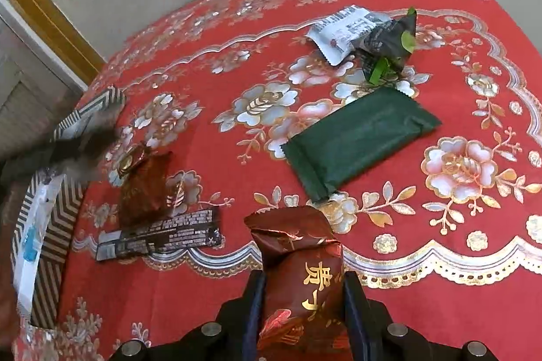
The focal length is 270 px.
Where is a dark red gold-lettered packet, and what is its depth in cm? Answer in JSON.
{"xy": [301, 254], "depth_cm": 11.4}
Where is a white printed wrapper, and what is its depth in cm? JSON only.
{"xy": [333, 34], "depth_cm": 19.5}
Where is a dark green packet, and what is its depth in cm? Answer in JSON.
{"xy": [345, 142], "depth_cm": 15.9}
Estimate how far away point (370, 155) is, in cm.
15.2
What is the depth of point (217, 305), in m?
0.15
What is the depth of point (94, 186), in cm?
25.0
